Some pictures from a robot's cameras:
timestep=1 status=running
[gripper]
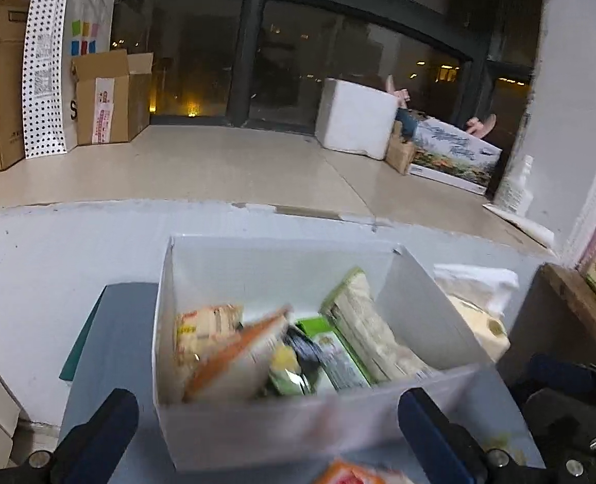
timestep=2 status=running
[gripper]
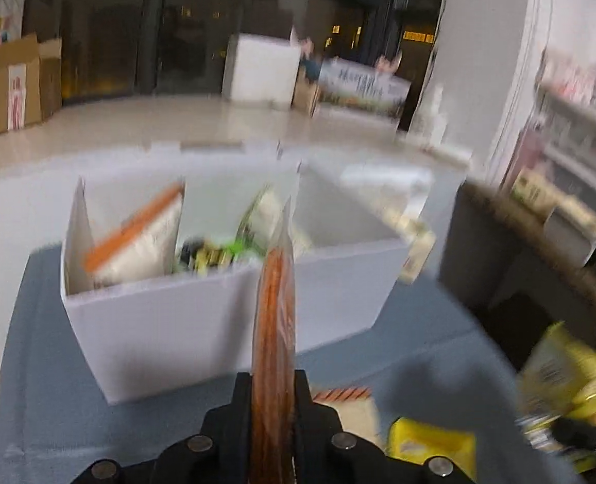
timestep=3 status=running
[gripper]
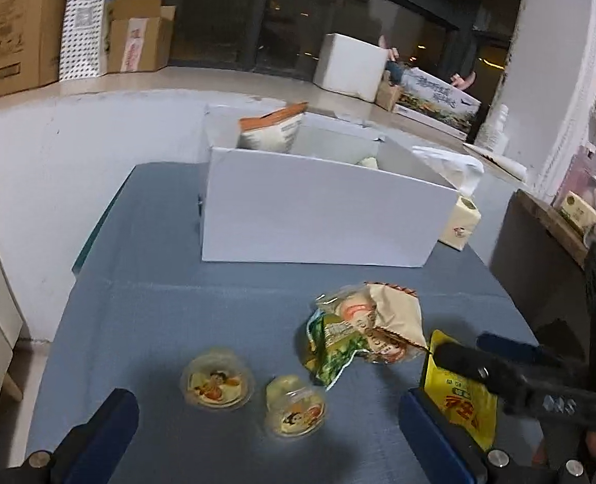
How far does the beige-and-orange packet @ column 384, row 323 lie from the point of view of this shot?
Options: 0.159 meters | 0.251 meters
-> 0.251 meters
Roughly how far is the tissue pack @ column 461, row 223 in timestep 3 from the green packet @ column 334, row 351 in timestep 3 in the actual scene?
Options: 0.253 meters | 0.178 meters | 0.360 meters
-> 0.360 meters
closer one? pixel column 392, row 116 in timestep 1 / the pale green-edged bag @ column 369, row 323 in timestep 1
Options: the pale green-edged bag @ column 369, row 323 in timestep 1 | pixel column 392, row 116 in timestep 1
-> the pale green-edged bag @ column 369, row 323 in timestep 1
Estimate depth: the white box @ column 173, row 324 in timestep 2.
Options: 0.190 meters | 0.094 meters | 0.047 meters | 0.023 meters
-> 0.190 meters
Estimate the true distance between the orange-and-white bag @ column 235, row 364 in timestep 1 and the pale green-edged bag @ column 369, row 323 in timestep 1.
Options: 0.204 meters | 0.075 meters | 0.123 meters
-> 0.204 meters
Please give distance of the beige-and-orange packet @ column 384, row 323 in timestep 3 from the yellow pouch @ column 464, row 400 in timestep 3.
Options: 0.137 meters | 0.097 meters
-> 0.097 meters
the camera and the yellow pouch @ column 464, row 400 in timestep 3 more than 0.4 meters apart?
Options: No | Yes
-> No
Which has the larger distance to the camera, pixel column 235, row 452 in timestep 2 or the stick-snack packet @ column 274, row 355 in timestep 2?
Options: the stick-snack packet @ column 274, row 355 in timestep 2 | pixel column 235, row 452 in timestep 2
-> the stick-snack packet @ column 274, row 355 in timestep 2
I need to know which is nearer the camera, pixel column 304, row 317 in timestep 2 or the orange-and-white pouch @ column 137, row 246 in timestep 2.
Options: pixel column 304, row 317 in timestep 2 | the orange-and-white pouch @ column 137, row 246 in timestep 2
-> the orange-and-white pouch @ column 137, row 246 in timestep 2
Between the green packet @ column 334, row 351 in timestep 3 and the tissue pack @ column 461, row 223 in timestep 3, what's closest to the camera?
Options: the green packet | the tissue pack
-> the green packet
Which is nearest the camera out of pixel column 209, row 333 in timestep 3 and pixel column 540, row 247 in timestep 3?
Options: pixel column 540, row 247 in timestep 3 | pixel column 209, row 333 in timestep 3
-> pixel column 209, row 333 in timestep 3
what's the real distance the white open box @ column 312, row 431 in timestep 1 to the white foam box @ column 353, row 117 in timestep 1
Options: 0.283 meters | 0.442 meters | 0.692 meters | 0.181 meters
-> 0.692 meters
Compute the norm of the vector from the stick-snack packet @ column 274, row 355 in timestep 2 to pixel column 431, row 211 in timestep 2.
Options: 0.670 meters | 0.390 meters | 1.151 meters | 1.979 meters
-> 0.670 meters
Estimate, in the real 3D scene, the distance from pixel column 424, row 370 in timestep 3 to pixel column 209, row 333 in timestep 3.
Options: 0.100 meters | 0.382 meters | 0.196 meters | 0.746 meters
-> 0.196 meters
